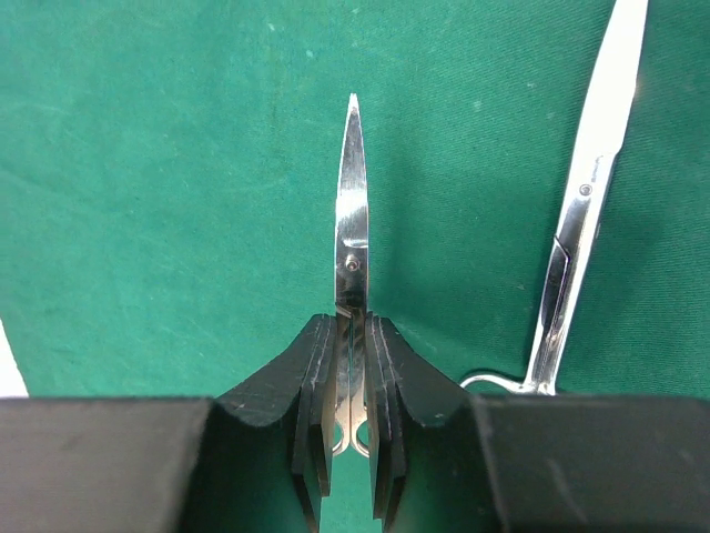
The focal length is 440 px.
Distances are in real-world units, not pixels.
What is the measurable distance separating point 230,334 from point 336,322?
0.343ft

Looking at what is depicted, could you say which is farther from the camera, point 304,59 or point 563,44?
point 304,59

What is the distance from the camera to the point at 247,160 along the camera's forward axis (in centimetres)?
17.3

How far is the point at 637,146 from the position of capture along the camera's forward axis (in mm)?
108

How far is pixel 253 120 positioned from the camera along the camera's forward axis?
0.164 meters

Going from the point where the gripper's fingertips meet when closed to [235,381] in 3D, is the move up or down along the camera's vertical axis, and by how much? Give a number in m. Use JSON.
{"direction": "down", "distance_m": 0.044}

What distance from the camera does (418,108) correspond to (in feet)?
0.433

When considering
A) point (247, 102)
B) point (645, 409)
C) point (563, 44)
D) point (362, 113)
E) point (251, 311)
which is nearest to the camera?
point (645, 409)

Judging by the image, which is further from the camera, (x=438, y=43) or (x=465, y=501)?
(x=438, y=43)

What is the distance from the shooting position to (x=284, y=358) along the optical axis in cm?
10.0

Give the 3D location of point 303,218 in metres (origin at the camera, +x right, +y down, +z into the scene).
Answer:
(-0.019, -0.018, 0.170)

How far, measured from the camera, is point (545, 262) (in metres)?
0.131

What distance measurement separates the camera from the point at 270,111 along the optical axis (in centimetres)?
15.9

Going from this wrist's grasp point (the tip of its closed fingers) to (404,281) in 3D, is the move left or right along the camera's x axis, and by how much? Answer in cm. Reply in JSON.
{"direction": "right", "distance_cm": 2.2}

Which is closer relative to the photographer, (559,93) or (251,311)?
(559,93)

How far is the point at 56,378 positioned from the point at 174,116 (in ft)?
0.986

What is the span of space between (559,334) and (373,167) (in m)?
0.080

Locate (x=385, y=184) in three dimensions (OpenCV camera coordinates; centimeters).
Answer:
(1.1, -2.7, 14.7)

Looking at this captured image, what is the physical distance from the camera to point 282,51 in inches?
5.80

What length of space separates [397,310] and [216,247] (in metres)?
0.092

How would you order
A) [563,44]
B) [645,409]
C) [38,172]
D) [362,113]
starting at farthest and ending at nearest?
[38,172], [362,113], [563,44], [645,409]

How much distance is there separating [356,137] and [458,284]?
59 millimetres

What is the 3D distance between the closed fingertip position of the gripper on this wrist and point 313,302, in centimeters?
3.8

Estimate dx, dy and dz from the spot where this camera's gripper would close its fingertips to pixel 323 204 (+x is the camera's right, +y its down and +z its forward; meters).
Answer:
(-0.008, -0.041, 0.014)

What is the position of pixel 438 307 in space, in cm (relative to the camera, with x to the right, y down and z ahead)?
(3.0, 1.5, 15.5)

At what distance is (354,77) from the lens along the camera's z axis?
0.138 m

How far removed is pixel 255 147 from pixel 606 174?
12.0 centimetres
